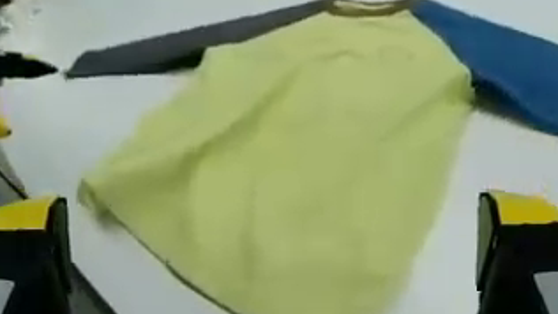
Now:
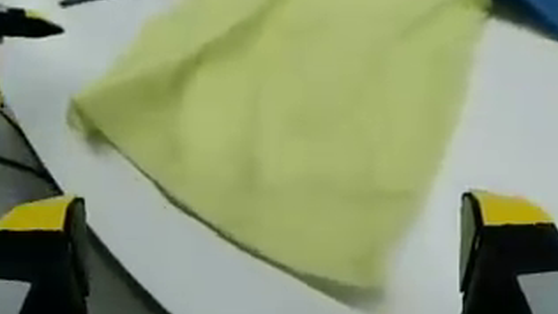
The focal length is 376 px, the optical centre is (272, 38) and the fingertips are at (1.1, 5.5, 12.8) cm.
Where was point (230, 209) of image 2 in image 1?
[232, 286]
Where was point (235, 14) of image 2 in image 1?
[236, 110]
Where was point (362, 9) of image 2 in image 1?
[355, 106]
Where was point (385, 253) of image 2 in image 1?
out of view
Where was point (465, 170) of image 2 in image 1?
[443, 255]
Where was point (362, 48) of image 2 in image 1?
[354, 144]
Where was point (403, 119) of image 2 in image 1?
[389, 211]
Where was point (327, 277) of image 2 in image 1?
out of view
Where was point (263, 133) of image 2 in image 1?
[263, 221]
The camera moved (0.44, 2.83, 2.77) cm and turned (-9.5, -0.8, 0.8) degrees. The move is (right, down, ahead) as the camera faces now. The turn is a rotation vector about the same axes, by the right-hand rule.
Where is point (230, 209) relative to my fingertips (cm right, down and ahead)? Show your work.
Same point in image 1: (232, 286)
Lens distortion: too large to triangulate
Depth by eye ≈ 20.1 cm
Right of the camera ≈ -2.4 cm
Down from the camera ≈ 9.9 cm
From the fingertips = (right, down, depth) - fingertips = (-2.4, 9.9, 20.1) - (1.1, 5.5, 12.8) = (-3.5, 4.4, 7.3) cm
Between the fingers? no
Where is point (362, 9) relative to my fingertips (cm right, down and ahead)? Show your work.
Same point in image 1: (355, 106)
Lens distortion: too large to triangulate
Depth by eye ≈ 30.3 cm
Right of the camera ≈ 7.5 cm
Down from the camera ≈ -2.4 cm
From the fingertips = (right, down, depth) - fingertips = (7.5, -2.4, 30.3) - (1.1, 5.5, 12.8) = (6.4, -7.9, 17.5) cm
Between the fingers? no
